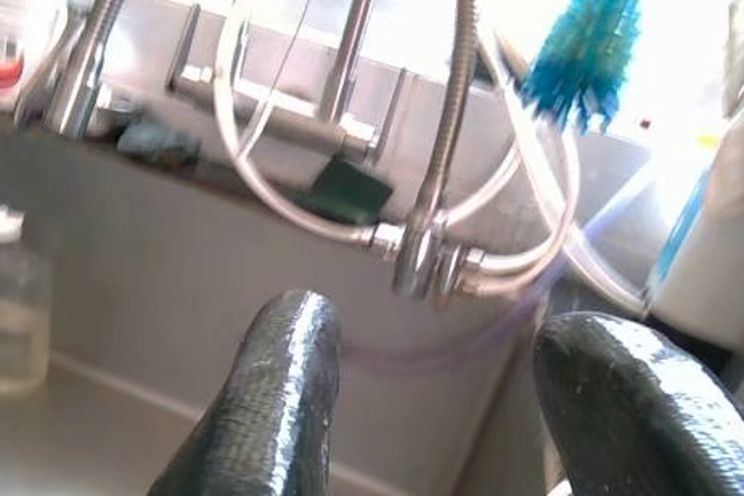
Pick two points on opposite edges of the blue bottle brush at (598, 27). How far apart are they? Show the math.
Physical size ≈ 4.2 cm
Edge pixels: (564, 10), (633, 45)
Size in the image = √((633 - 564)² + (45 - 10)²) = 77 px
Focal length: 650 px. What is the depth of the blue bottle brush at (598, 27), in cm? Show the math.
Depth = focal length × physical size / size in the image = 650 × 4.2 / 77 = 35.5 cm
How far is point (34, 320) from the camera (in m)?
0.554
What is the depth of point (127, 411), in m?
0.594
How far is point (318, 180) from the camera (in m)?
0.542
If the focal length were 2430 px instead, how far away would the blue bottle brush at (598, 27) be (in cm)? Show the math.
Depth = focal length × physical size / size in the image = 2430 × 4.2 / 77 = 132.5 cm
